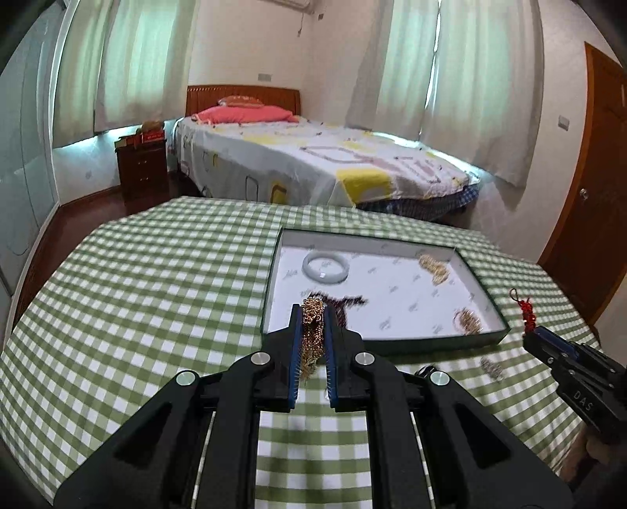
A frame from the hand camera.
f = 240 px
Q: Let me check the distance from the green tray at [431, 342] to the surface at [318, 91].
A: 2846 mm or so.
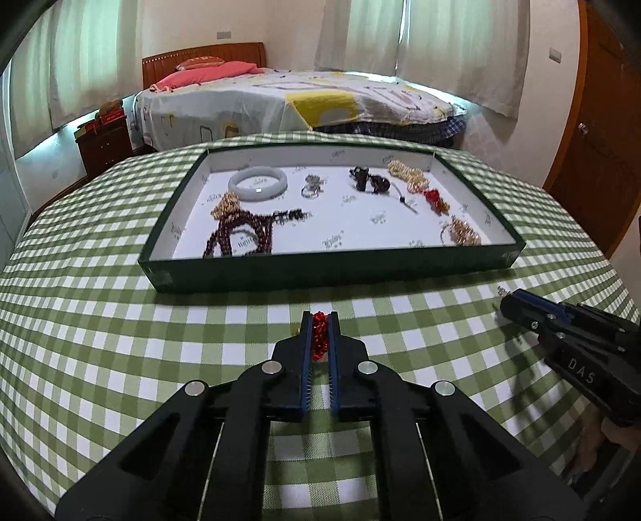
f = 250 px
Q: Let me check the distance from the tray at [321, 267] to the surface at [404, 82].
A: 1871 mm or so.
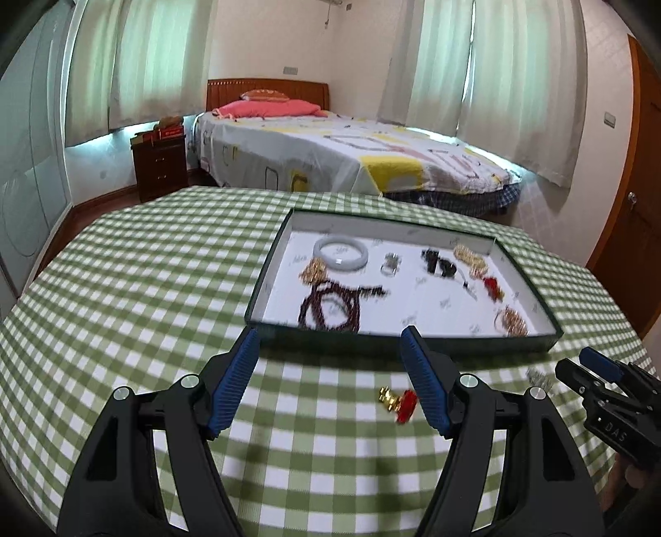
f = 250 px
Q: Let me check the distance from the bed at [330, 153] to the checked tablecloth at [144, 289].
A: 515 mm or so.
